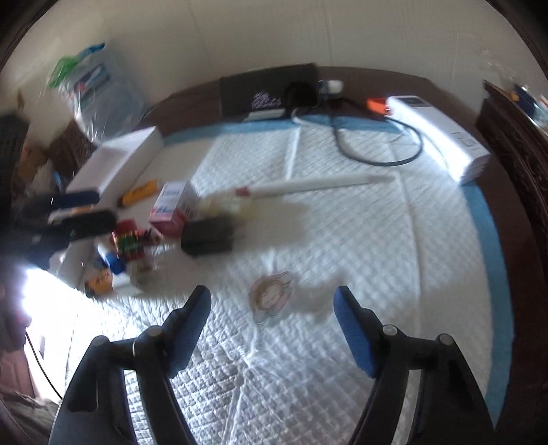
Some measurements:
Compute the depth of the spot at pixel <140, 125> in camera coordinates. Answer in cm. Answer in a sentence.
=> The spot at pixel <140, 125> lies at roughly 46.6 centimeters from the camera.
Estimate the camera's range to the spot at pixel <163, 347>. Answer in cm. Answer in a sentence.
=> The photo places the spot at pixel <163, 347> at a depth of 6.0 centimeters.
How far from the spot at pixel <337, 208> is the spot at pixel <226, 132>? Answer in cm. Reply in plain English.
=> Straight-line distance, the spot at pixel <226, 132> to the spot at pixel <337, 208>: 21.4 centimeters.
What's the range from the camera to the spot at pixel <449, 291>? Answer in cm. Answer in a sentence.
=> In camera coordinates, the spot at pixel <449, 291> has a depth of 12.0 centimeters.
What's the camera depth reading for the spot at pixel <226, 132>? Answer in cm. Answer in a sentence.
=> From the lens, the spot at pixel <226, 132> is about 29.4 centimeters away.
